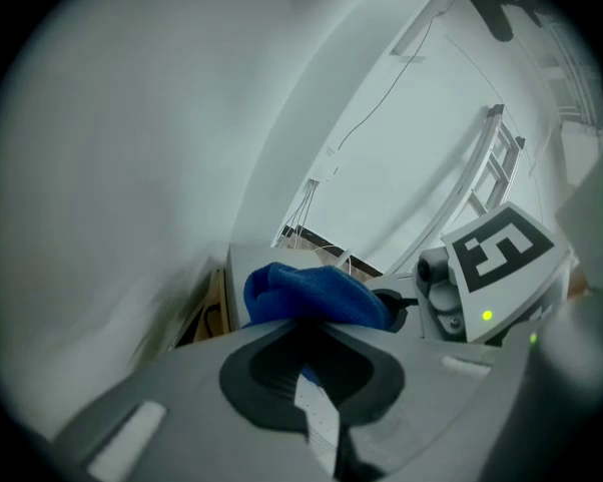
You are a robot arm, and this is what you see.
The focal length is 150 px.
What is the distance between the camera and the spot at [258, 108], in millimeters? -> Measured from the camera, the spot at [258, 108] is 189 mm away.
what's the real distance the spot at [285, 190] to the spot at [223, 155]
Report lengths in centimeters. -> The distance from the spot at [285, 190] to the spot at [223, 155] is 15 cm.
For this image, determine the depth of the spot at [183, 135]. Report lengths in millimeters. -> Seen from the camera, the spot at [183, 135] lies at a depth of 111 mm.
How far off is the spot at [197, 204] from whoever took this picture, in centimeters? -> Along the camera's viewing axis, the spot at [197, 204] is 20 cm out.
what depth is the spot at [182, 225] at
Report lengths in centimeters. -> The spot at [182, 225] lies at roughly 19 cm from the camera.
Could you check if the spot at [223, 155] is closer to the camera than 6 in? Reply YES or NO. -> NO.
